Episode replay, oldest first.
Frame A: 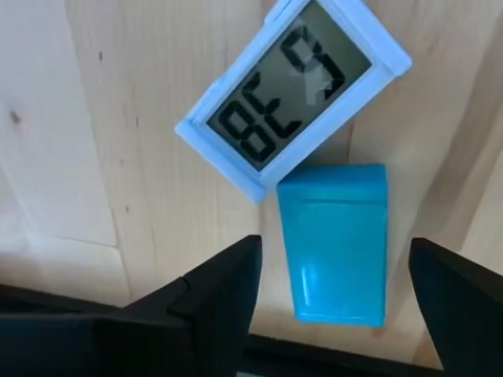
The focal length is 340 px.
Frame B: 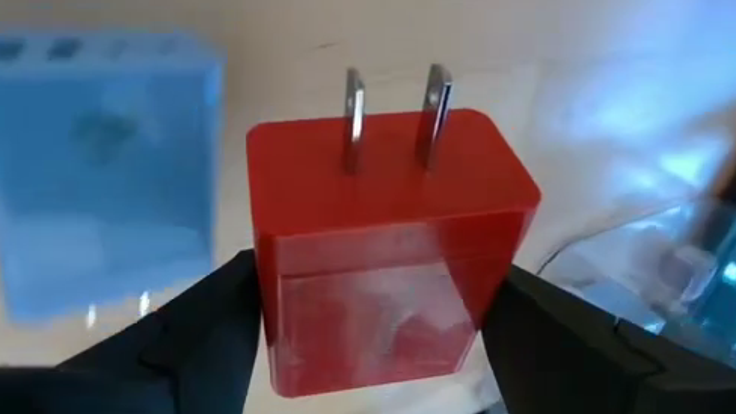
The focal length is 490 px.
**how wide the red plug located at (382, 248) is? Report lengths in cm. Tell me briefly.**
My estimate is 4.4 centimetres.

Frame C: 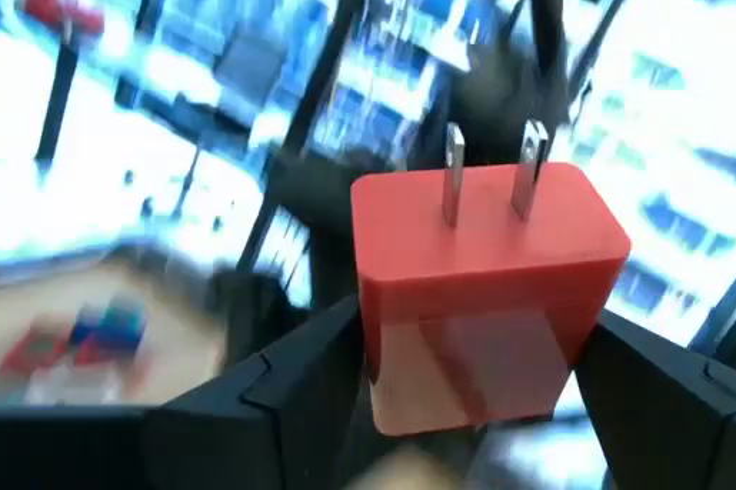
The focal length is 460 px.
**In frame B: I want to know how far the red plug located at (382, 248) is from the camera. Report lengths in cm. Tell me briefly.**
Close to 7.5 centimetres.

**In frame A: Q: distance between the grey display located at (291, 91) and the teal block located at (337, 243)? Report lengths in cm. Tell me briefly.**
Roughly 4.8 centimetres in a straight line.

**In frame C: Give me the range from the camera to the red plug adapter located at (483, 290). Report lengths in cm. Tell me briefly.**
I'd estimate 7.7 centimetres.

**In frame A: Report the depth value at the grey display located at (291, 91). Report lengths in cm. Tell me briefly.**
The camera is 9.1 centimetres from the grey display located at (291, 91).

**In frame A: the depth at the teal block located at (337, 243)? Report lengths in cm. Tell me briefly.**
Estimated at 10.6 centimetres.

